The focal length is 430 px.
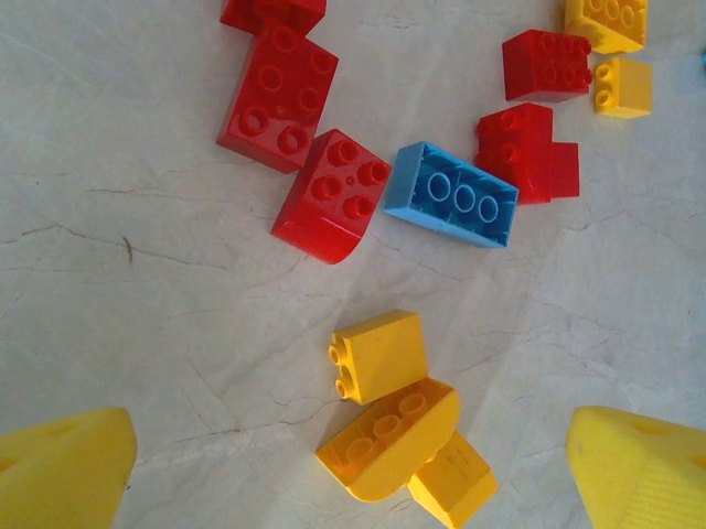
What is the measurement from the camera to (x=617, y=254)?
0.986ft

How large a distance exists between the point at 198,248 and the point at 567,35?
0.22 m

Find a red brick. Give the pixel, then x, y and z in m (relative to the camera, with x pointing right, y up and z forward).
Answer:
[332,193], at (-0.006, 0.029, 0.171)

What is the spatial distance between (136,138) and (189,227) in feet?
0.12

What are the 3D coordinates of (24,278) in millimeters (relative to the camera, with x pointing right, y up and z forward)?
(-107, -4, 142)

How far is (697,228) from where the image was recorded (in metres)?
0.35

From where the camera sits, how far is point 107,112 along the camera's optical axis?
0.15 meters

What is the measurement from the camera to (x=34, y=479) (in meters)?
0.07

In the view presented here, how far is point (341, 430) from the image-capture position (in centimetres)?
20.2

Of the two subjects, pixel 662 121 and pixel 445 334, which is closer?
pixel 445 334

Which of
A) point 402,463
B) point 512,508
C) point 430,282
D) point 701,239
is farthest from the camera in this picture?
point 701,239

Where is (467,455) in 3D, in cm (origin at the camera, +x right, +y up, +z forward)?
(5.8, -9.2, 20.9)

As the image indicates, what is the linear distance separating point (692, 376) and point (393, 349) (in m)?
0.32

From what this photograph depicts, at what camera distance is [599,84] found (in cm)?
27.6

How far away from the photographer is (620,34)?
0.833ft

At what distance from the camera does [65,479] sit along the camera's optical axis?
72 millimetres

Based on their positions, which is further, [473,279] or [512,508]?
[512,508]

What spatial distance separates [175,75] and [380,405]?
165 mm
